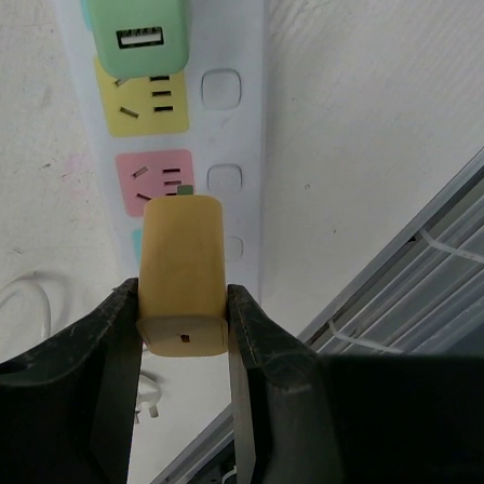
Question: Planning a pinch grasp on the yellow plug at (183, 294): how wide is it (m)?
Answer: roughly 0.026m

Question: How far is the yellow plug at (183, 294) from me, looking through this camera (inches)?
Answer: roughly 5.0in

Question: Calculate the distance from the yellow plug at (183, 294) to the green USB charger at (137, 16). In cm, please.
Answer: roughly 7.7cm

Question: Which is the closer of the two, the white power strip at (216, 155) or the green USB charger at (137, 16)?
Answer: the green USB charger

